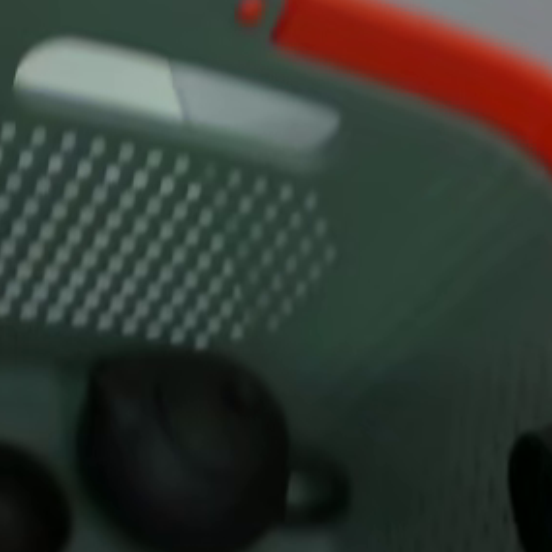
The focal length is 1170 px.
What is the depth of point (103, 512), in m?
0.415
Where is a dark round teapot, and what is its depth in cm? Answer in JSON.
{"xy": [186, 458], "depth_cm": 40.2}
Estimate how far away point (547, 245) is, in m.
0.379
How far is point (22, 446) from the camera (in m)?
0.421
